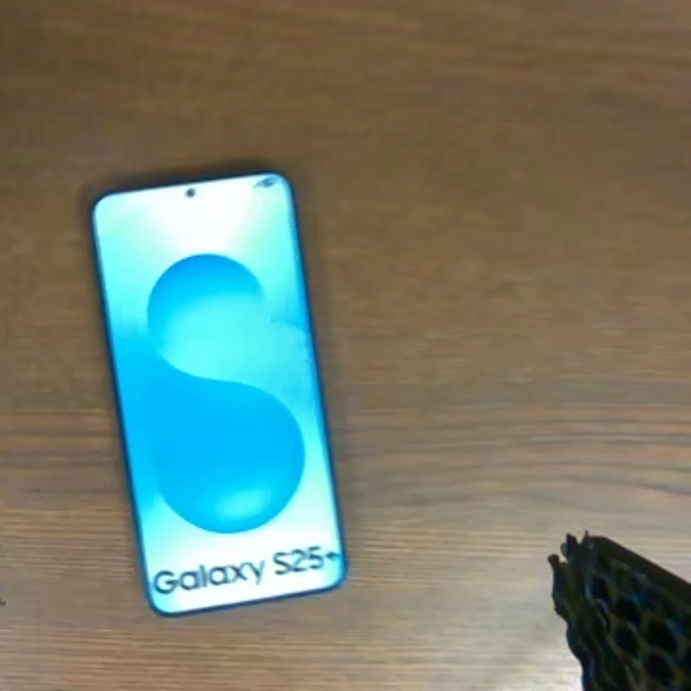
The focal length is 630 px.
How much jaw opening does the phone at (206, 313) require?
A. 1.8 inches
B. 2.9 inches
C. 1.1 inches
B. 2.9 inches
